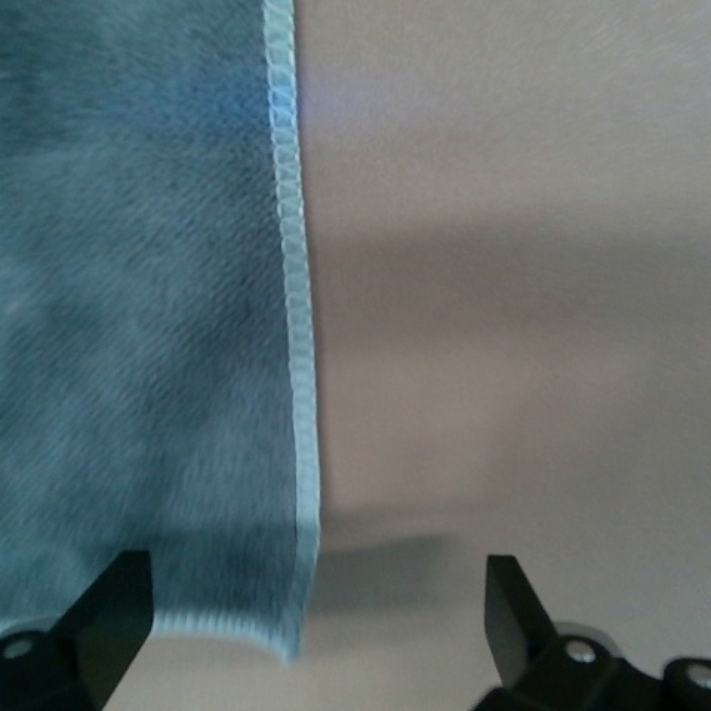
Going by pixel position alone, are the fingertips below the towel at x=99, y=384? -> Yes
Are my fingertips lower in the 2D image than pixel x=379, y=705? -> No
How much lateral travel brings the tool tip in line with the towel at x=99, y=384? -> Left 5.5 cm
